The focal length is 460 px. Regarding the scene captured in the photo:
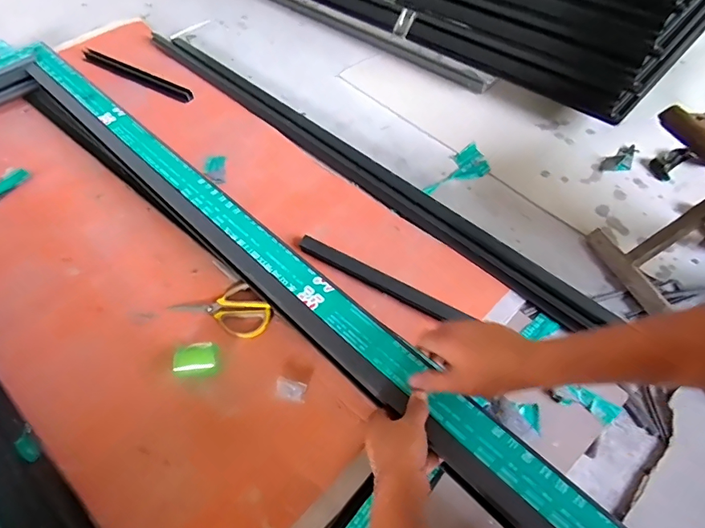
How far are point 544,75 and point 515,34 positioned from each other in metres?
0.11

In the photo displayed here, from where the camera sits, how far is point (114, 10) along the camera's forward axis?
1.45m

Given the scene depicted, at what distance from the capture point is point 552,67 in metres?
0.97

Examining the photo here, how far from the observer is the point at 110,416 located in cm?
63.3

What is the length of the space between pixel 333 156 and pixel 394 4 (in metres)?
0.48

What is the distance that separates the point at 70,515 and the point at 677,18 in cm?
117.9

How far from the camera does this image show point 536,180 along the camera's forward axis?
920 mm

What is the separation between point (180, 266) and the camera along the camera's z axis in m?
0.79

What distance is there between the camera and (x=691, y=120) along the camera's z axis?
1.949 ft

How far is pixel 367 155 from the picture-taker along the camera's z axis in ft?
3.12

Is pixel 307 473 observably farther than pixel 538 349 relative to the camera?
Yes

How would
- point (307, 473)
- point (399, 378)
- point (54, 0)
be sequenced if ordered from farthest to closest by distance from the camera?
point (54, 0), point (307, 473), point (399, 378)

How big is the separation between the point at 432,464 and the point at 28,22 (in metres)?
1.73

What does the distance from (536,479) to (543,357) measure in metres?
0.15

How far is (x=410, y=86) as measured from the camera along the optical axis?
3.622 feet

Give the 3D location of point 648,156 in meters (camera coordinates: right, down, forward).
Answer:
(0.602, -0.219, 0.940)

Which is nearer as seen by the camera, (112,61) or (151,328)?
(151,328)

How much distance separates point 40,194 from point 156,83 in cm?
40.0

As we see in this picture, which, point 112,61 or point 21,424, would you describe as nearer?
point 21,424

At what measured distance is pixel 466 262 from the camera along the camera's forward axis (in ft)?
2.58

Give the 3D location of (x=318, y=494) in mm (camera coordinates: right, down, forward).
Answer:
(-43, 291, 581)

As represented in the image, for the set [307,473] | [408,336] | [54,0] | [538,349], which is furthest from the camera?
[54,0]

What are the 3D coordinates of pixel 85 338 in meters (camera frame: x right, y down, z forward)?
(-0.412, 0.114, 0.698)
